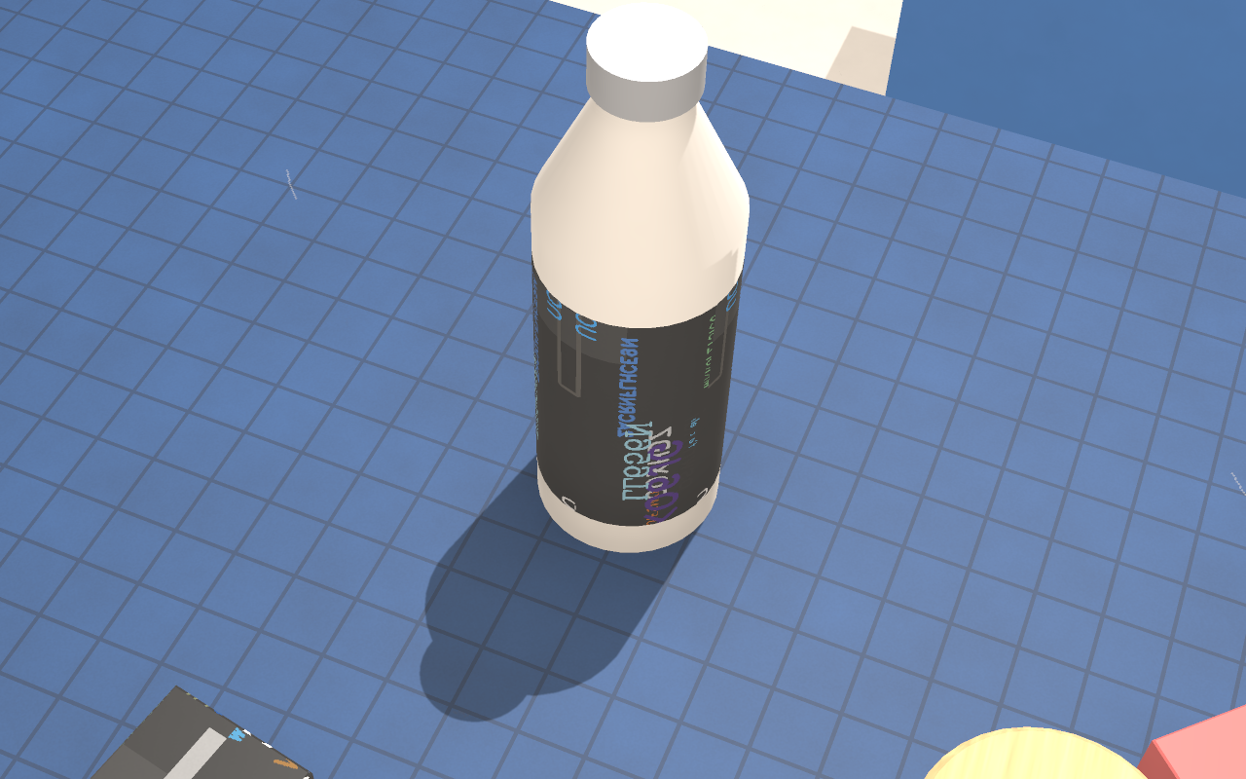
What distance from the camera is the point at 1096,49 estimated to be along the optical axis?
1.234 metres

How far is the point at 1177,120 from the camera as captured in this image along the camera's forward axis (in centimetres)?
125.1

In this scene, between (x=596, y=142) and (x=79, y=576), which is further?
(x=79, y=576)

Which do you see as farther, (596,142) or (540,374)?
(540,374)

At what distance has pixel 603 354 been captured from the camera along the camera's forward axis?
0.474 m

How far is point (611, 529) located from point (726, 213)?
0.128 metres

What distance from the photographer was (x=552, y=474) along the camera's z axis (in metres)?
0.536

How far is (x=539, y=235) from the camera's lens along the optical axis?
460 millimetres

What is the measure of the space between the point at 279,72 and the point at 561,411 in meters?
0.254

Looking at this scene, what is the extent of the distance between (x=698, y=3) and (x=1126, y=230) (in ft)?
5.236

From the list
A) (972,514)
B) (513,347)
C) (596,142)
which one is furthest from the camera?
(513,347)

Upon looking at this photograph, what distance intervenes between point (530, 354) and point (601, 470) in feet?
0.307

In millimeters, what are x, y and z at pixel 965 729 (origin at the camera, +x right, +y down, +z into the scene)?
(101, 101, 512)

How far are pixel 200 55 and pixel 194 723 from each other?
0.324m

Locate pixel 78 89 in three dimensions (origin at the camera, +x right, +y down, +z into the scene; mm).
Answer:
(-214, -118, 679)

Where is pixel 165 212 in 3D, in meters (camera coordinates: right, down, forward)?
(-0.169, -0.065, 0.637)

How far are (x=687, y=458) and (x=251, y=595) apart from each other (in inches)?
5.61

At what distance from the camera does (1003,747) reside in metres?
0.399

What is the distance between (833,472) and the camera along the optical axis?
570mm

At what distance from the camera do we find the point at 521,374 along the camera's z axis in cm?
59.3

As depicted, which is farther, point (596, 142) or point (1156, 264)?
point (1156, 264)

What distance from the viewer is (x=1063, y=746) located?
40.0 cm

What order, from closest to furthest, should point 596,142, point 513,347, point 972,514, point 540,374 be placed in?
point 596,142, point 540,374, point 972,514, point 513,347
